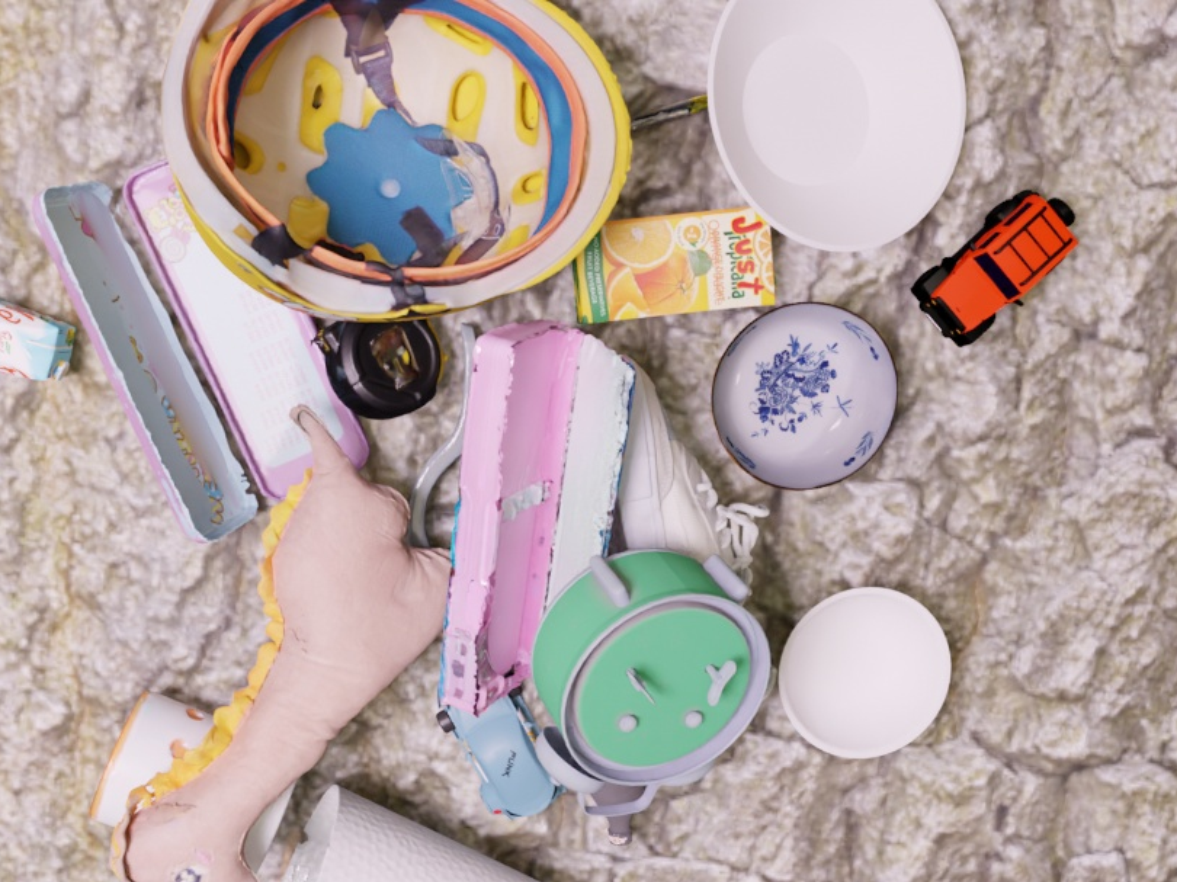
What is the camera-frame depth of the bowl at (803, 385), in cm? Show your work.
Opposite edges: (803, 302), (803, 489)
Actual size across the view ≈ 11.4 cm
Size in pixels = 489 - 302 = 187 px
Focal length ≈ 1330 px
Depth = focal length · actual size / size in pixels = 1330 · 11.4 / 187 = 81.1 cm
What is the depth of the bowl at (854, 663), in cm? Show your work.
Opposite edges: (778, 672), (951, 672)
Actual size across the view ≈ 11.0 cm
Size in pixels = 951 - 778 = 173 px
Depth = focal length · actual size / size in pixels = 1330 · 11.0 / 173 = 84.6 cm
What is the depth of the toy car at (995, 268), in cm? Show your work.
Opposite edges: (933, 321), (1064, 201)
Actual size across the view ≈ 10.8 cm
Size in pixels = √((1064 - 933)² + (321 - 201)²) = 178 px
Depth = focal length · actual size / size in pixels = 1330 · 10.8 / 178 = 80.7 cm
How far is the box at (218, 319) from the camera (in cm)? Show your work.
Opposite edges: (82, 183), (248, 523)
Actual size across the view ≈ 22.1 cm
Size in pixels = √((248 - 82)² + (523 - 183)²) = 378 px
Depth = focal length · actual size / size in pixels = 1330 · 22.1 / 378 = 77.8 cm
